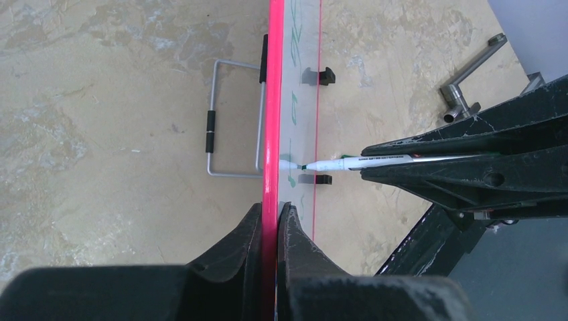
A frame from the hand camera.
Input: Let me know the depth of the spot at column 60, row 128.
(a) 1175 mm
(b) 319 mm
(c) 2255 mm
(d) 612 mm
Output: (b) 319 mm
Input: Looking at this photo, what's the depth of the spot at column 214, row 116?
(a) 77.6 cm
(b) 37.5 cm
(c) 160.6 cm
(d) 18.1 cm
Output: (b) 37.5 cm
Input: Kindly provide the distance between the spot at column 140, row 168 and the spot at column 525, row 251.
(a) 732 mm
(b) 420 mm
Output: (a) 732 mm
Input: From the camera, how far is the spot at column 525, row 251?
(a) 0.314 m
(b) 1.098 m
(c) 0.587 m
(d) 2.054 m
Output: (c) 0.587 m
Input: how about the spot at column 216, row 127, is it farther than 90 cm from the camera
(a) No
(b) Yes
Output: (a) No
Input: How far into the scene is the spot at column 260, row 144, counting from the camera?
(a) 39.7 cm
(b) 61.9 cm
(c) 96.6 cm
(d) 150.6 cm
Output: (a) 39.7 cm
